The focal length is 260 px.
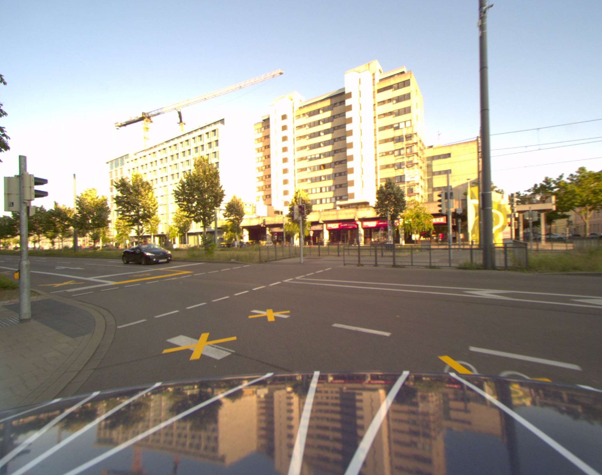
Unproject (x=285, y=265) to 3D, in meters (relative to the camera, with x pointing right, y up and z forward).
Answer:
(-0.80, -1.51, 14.03)

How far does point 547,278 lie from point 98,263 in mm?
26775

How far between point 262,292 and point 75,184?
3801 centimetres

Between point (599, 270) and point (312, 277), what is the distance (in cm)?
908

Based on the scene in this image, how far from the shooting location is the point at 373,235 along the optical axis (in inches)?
2026

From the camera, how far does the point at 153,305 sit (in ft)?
24.2

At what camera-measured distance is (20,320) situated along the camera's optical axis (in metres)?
5.81

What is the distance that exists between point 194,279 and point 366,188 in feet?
160

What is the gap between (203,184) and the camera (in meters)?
18.5

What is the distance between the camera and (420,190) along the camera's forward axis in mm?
50778

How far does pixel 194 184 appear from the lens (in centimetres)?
1835

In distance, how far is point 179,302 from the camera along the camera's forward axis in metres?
7.41

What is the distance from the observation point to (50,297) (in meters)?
9.16

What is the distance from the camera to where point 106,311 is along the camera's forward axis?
6973 mm

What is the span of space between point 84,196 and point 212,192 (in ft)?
66.5

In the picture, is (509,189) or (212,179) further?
(509,189)

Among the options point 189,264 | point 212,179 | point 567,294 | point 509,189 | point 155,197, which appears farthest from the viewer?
point 509,189

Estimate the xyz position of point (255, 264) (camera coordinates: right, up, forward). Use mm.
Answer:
(-2500, -1548, 15109)

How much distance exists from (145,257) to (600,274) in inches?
839

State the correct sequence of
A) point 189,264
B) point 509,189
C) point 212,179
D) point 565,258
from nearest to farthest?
point 565,258
point 189,264
point 212,179
point 509,189

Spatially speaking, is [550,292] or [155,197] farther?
[155,197]

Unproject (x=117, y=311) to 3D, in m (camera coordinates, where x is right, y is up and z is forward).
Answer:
(-4.59, -1.86, 6.94)

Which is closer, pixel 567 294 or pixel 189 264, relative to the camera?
pixel 567 294
